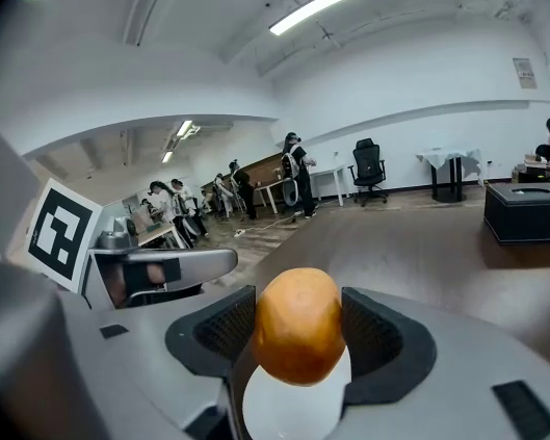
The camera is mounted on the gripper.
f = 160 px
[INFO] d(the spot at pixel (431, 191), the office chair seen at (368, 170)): 4.1 feet
